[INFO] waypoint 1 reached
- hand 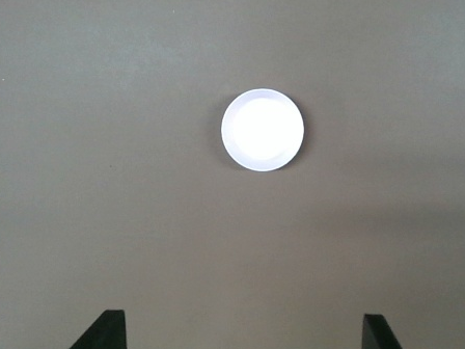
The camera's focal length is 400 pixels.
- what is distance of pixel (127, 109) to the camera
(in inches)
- around 25.4 inches
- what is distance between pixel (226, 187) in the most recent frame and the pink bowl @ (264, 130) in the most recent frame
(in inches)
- around 4.3 inches
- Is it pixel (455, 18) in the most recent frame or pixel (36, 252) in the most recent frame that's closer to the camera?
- pixel (455, 18) in the most recent frame
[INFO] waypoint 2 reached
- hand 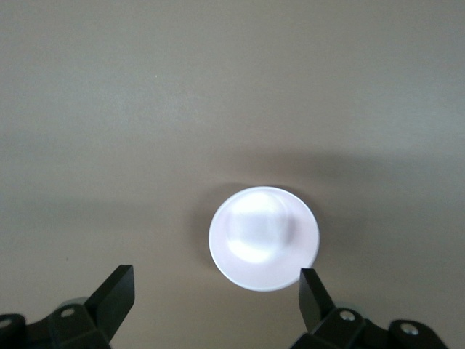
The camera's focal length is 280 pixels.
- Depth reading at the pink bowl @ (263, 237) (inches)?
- around 13.8 inches
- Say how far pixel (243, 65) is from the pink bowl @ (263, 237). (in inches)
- around 8.1 inches
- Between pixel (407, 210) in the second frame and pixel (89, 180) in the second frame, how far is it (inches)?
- around 15.4 inches
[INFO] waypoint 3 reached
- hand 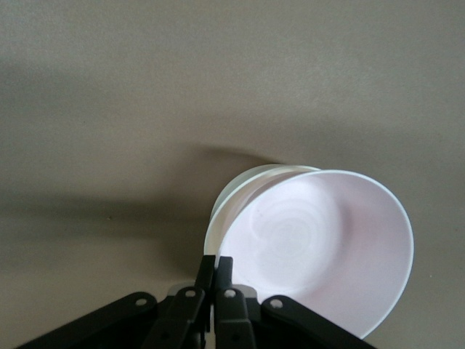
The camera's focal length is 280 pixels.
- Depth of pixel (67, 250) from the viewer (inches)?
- around 8.2 inches
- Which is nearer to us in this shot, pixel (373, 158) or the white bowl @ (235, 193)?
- the white bowl @ (235, 193)
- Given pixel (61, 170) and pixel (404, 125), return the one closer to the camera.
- pixel (61, 170)
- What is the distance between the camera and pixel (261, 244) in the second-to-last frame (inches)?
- around 13.8 inches
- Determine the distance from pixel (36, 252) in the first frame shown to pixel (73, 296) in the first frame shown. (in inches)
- around 3.8 inches
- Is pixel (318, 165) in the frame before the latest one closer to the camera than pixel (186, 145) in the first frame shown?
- yes
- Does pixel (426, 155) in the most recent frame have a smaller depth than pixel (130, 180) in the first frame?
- yes
